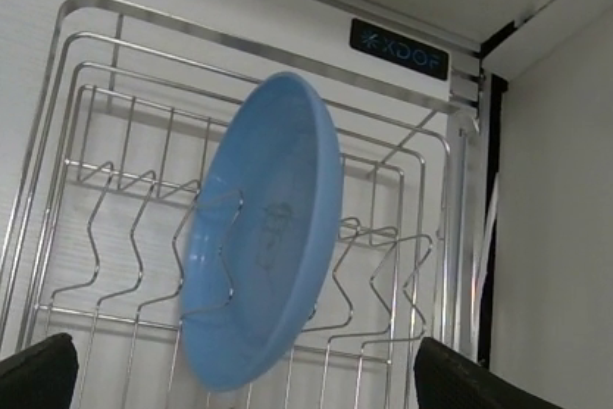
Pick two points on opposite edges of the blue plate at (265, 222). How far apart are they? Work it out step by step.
Actual size ≈ 18.0 cm
Edge pixels: (229, 389), (299, 76)
Size in pixels = √((299 − 229)² + (389 − 76)²) = 321 px
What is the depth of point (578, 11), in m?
0.53
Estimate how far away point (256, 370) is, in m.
0.30
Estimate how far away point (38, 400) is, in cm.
12.5
